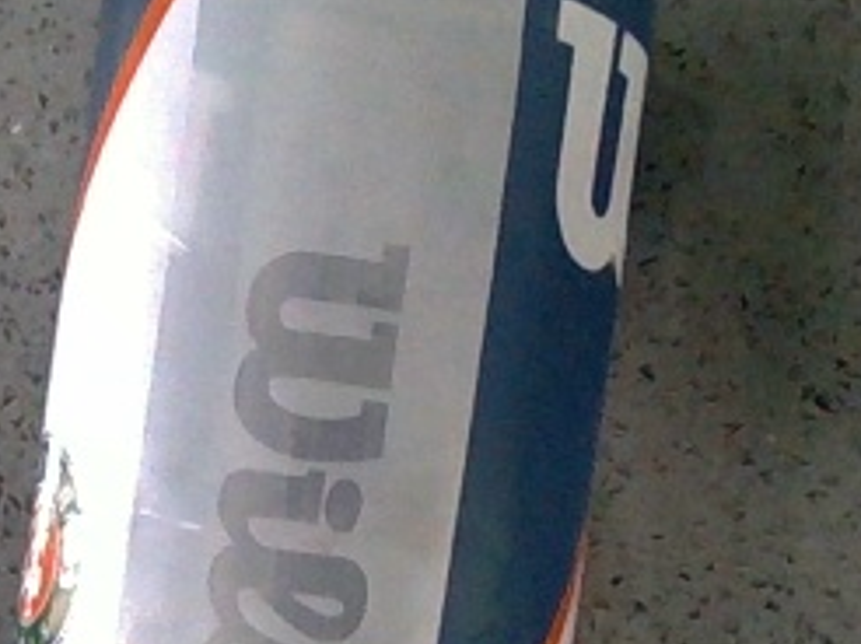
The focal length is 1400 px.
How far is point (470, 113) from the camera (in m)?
0.158
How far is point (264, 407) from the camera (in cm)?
15.6
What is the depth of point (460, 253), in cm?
15.8
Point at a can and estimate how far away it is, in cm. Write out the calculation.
Location: (348, 260)
Endpoints: (36, 519), (574, 589)
Size in pixels = √((574 − 36)² + (589 − 519)²) = 543 px
True size ≈ 6.6 cm
Depth = focal length × true size ÷ size in pixels = 1400 × 6.6 ÷ 543 = 17.0 cm
